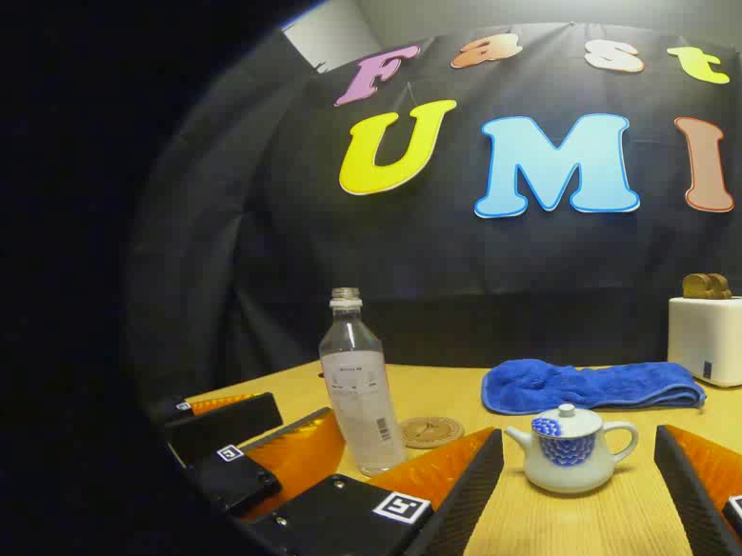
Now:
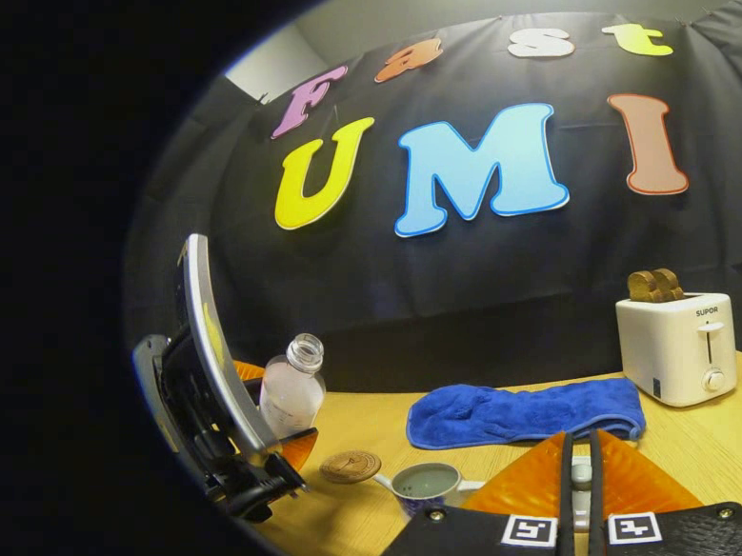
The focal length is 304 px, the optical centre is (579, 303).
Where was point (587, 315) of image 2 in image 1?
[640, 309]
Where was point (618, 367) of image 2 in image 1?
[663, 357]
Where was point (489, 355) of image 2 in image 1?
[548, 336]
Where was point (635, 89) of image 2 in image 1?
[696, 113]
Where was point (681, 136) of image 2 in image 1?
[731, 161]
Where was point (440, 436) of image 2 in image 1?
[520, 403]
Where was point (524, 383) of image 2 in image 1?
[579, 365]
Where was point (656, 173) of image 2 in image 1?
[709, 192]
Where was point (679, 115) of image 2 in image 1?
[731, 142]
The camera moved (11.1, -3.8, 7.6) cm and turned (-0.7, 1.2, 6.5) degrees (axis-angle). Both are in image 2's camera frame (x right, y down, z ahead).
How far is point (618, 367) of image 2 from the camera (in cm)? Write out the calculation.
Same point in image 1: (663, 357)
Lens distortion: too large to triangulate
Estimated depth ≈ 61.6 cm
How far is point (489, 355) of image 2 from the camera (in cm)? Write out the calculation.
Same point in image 1: (548, 336)
Lens distortion: too large to triangulate
Estimated depth ≈ 58.8 cm
